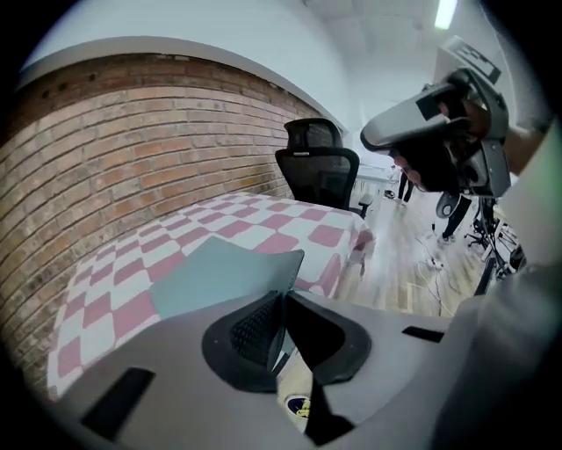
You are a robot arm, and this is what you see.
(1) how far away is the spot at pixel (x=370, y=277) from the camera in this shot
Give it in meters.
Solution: 0.998
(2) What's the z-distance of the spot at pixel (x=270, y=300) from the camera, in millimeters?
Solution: 90
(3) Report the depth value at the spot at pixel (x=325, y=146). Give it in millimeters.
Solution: 571
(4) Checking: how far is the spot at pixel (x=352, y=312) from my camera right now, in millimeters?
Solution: 68
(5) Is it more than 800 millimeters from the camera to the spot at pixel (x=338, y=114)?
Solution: yes
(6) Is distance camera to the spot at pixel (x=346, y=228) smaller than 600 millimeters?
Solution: yes
